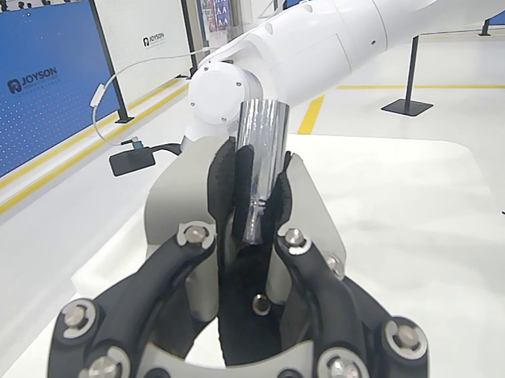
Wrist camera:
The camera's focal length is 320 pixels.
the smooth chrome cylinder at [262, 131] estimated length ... 2.2 inches
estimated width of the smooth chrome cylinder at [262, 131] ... 0.6 inches
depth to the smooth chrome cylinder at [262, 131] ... 4.8 inches
